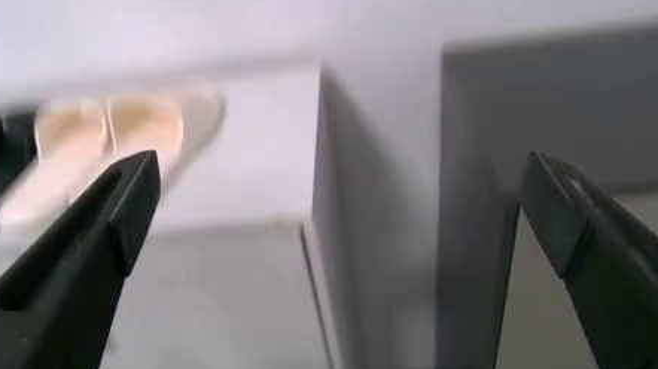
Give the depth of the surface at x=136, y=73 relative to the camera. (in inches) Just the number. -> 24.1
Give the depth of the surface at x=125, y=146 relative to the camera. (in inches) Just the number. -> 19.3
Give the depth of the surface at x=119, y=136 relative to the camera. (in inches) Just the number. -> 19.9
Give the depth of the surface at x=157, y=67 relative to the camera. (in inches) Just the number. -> 24.1
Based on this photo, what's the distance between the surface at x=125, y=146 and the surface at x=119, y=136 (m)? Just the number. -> 0.023
